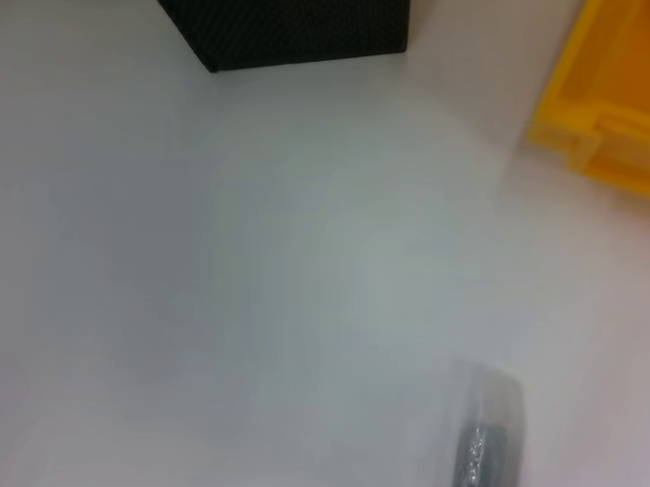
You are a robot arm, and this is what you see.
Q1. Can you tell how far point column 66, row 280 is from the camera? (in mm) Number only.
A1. 229

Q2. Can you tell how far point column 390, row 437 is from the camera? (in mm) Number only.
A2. 210

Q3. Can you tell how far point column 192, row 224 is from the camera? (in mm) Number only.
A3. 227

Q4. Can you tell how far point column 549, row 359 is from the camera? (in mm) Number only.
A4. 208

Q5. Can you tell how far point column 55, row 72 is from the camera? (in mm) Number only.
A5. 241

